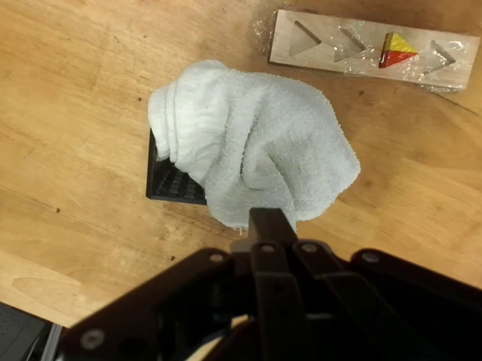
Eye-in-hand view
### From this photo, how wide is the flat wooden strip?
0.053 meters

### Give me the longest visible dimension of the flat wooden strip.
0.214 meters

